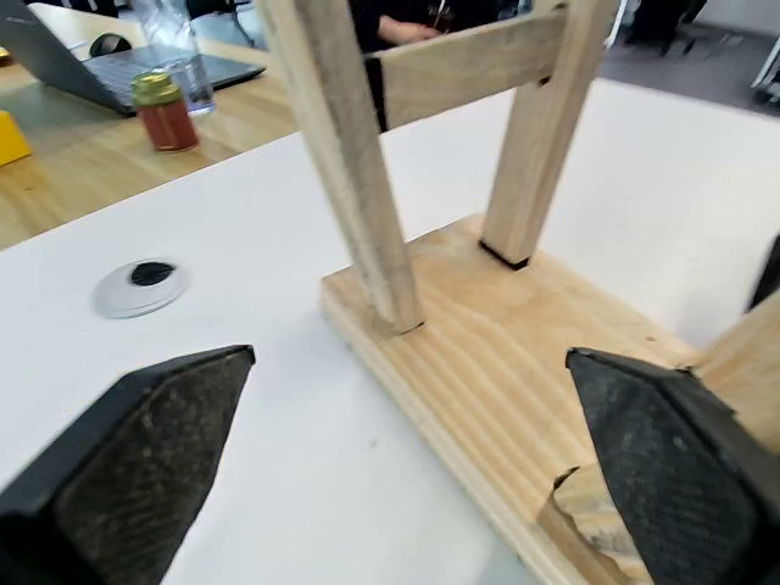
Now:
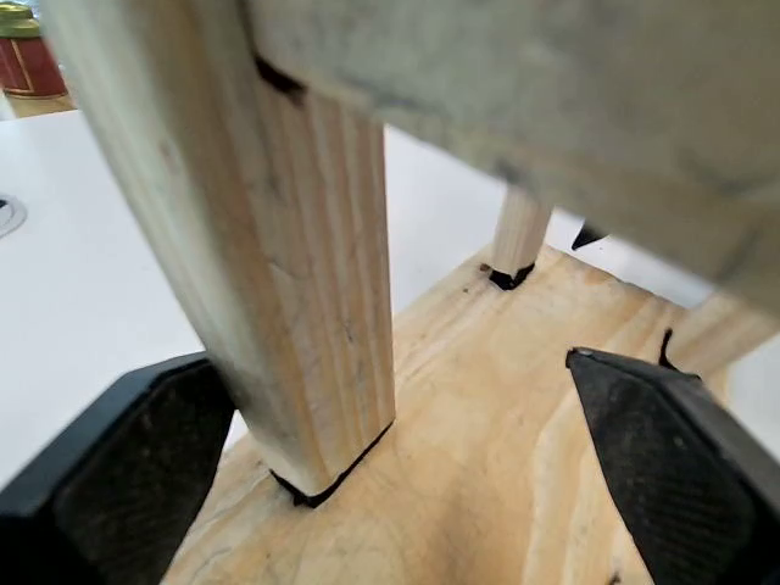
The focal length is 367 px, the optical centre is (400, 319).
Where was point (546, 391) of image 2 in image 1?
hidden
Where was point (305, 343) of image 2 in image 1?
moved
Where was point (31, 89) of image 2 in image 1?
[173, 144]
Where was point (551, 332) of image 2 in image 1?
hidden
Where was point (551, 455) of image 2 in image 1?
hidden
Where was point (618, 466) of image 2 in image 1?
on the gripper
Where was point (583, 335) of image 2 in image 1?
hidden
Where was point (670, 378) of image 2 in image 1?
on the gripper
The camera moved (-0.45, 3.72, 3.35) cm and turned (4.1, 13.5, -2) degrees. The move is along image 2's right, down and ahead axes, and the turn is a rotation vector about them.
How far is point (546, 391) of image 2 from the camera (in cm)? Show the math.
Same point in image 1: hidden, so can't triangulate
Estimated depth ≈ 14.6 cm
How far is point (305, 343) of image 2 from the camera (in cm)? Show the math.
Same point in image 1: it moved, so can't triangulate
Estimated depth ≈ 7.5 cm
